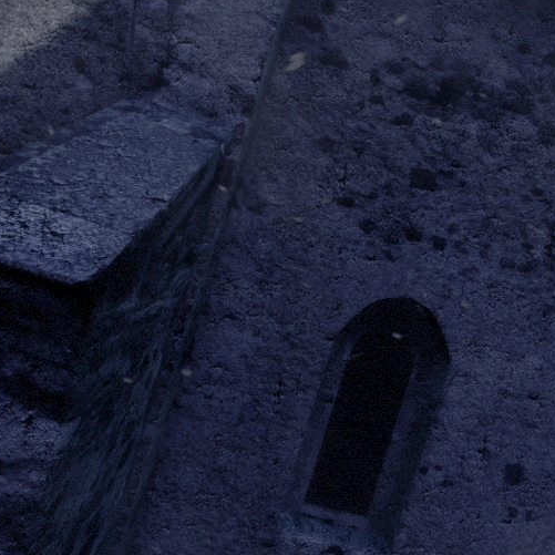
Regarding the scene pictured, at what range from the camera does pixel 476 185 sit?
2750 mm

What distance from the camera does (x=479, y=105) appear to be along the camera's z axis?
2.72 m

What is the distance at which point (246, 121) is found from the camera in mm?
2422

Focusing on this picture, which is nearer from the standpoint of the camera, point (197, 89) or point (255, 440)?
point (197, 89)

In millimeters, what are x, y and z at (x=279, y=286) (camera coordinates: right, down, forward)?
(27, 71, 2824)

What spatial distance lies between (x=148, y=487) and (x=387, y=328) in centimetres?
234

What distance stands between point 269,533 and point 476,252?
286cm

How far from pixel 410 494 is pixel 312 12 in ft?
12.9

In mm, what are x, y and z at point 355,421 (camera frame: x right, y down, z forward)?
(689, 1264, 3059)

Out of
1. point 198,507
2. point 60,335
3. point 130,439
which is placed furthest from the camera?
point 198,507

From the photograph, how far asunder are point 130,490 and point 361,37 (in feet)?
12.3

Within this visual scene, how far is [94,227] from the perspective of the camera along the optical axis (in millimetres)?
1397

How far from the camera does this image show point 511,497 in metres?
2.85

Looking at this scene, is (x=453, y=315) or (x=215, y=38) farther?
(x=453, y=315)

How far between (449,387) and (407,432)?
1.92 ft

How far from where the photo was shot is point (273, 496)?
9.51ft

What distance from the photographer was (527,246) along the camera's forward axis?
9.06 feet

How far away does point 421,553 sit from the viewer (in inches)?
114

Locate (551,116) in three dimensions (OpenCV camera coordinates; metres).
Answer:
(2.21, -1.29, 2.71)

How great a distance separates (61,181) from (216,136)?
37.9 inches

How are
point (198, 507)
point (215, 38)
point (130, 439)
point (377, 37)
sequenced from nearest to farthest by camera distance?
point (130, 439) → point (215, 38) → point (377, 37) → point (198, 507)

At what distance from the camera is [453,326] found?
2.80 meters

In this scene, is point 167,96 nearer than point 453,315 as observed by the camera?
Yes
